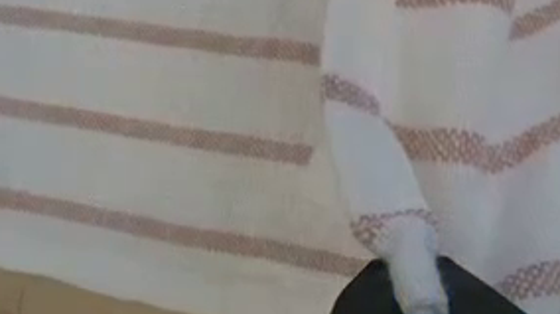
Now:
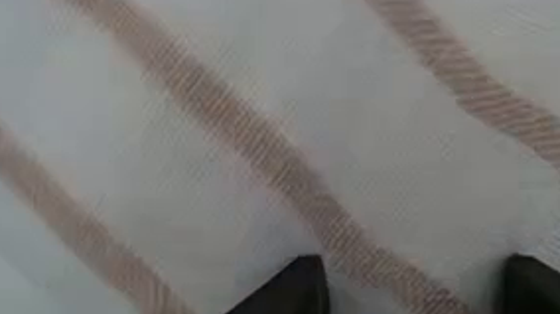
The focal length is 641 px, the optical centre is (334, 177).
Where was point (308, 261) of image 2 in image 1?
on the gripper
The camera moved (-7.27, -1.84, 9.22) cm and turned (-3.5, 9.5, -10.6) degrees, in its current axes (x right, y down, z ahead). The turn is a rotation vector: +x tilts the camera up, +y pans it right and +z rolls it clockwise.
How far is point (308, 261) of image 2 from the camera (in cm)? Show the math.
Same point in image 1: it moves with the camera, so can't triangulate
Depth by eye ≈ 10.2 cm
